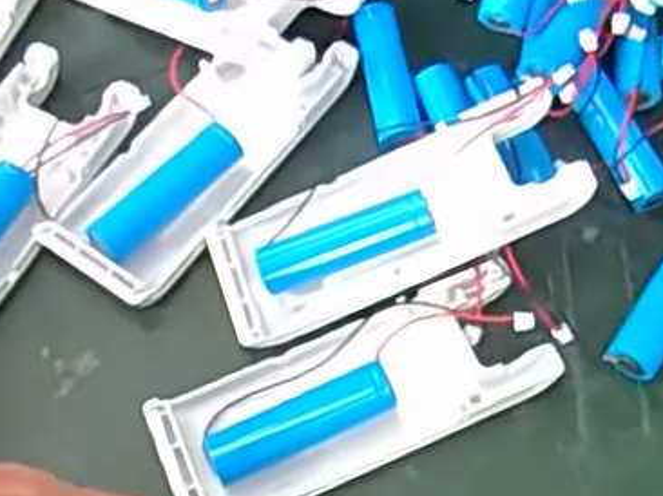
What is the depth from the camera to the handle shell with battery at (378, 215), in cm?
30.5
